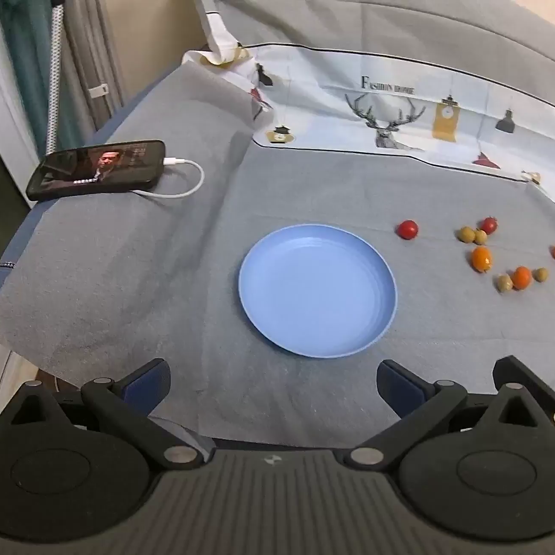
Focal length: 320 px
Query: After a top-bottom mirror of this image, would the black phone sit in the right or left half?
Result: left
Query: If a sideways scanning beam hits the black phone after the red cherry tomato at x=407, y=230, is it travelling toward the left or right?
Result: left
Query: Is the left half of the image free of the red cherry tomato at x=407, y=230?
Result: yes
